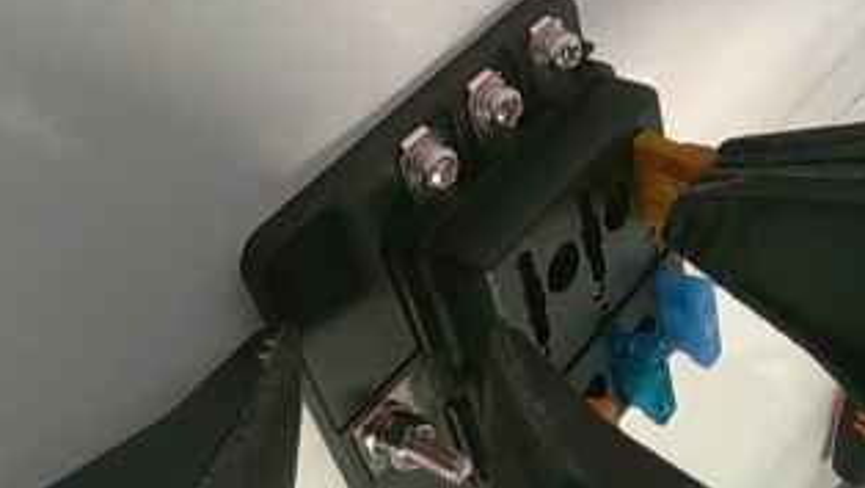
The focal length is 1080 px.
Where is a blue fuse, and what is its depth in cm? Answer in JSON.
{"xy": [676, 301], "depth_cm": 17.9}
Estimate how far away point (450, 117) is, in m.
0.152
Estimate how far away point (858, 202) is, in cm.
13.1
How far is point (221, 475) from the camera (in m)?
0.099
